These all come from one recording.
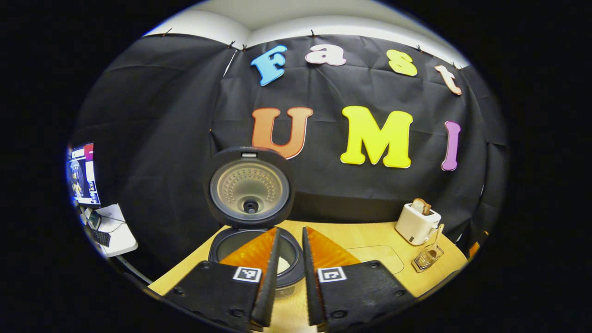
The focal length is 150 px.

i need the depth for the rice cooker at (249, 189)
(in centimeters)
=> 33.6 cm
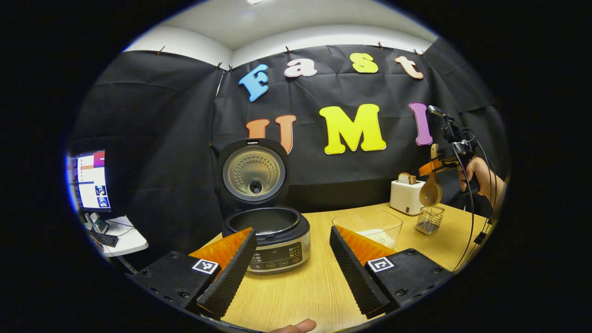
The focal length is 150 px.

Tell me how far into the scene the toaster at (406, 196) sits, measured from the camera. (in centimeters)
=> 49.8 cm
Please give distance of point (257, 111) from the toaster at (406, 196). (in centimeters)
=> 99.1 cm
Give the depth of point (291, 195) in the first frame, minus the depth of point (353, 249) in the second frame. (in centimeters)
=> 26.2 cm
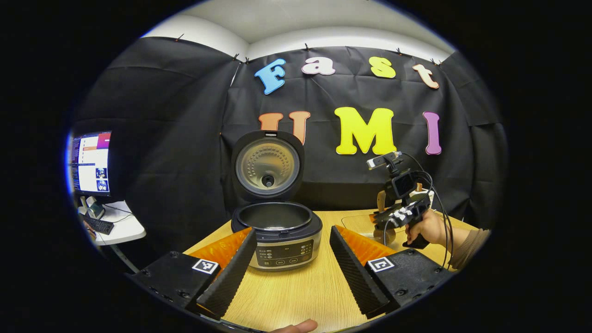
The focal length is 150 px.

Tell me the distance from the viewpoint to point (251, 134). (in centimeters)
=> 37.0 cm
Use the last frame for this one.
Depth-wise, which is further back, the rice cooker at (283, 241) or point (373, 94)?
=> point (373, 94)
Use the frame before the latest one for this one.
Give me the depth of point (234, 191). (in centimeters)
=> 42.3 cm
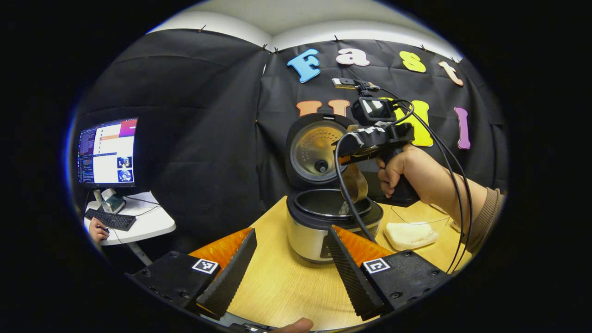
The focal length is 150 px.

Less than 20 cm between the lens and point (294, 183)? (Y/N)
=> N
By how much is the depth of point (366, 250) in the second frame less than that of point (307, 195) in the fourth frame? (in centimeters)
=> 29.7 cm
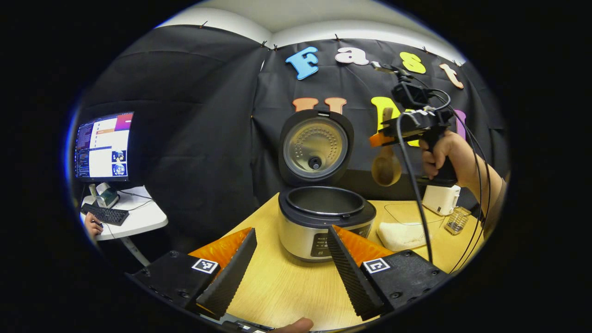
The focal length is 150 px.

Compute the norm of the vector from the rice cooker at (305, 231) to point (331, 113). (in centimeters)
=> 32.1 cm
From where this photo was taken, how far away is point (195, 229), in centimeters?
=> 65.8 cm
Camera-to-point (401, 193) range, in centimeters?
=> 63.9 cm
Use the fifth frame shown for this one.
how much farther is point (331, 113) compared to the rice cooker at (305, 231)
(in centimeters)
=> 11.8 cm
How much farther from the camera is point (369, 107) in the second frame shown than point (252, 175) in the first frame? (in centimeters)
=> 33.5 cm
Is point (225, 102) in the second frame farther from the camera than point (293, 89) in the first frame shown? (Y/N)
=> Y
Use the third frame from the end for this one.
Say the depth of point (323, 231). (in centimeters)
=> 50.5 cm
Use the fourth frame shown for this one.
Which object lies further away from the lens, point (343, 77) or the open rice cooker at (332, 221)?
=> point (343, 77)
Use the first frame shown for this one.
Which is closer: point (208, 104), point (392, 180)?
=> point (392, 180)
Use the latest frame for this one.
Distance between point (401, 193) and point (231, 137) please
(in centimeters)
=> 104.7 cm
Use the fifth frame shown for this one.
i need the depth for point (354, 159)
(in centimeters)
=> 70.4 cm
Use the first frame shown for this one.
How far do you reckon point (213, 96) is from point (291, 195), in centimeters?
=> 86.3 cm
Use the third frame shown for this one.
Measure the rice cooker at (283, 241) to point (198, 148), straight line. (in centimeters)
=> 82.5 cm
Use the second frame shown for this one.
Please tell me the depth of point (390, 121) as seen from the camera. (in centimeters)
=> 61.8 cm
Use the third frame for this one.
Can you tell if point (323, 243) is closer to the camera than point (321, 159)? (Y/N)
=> Y
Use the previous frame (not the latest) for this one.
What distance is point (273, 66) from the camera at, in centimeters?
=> 89.4 cm
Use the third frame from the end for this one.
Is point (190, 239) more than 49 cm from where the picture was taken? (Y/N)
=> Y
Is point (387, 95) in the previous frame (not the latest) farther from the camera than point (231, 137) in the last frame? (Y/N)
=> N
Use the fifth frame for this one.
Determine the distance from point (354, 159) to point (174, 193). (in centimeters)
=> 98.7 cm
